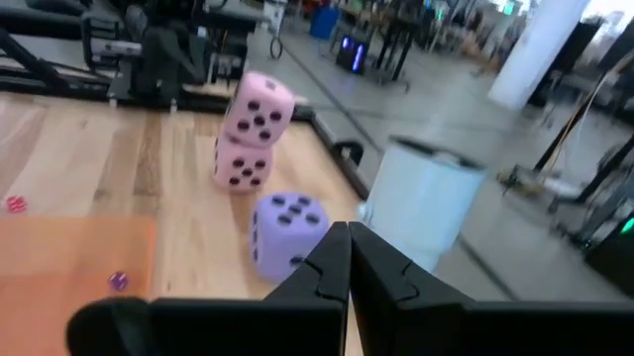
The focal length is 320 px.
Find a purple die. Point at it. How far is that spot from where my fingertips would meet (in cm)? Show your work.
Where the fingertips would meet: at (348, 233), depth ≈ 10.9 cm
Purple die: at (289, 222), depth ≈ 36.0 cm
Forward = object depth - fingertip depth = 36.0 - 10.9 = 25.1 cm
Right of the fingertips ≈ -4.2 cm
Down from the fingertips ≈ 3.1 cm
Straight-line distance = sqrt(forward^2 + right^2 + down^2) = sqrt(25.1^2 + (-4.2)^2 + 3.1^2) = 25.6 cm
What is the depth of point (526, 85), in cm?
467.3
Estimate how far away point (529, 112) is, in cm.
521.0
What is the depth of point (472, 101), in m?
5.307
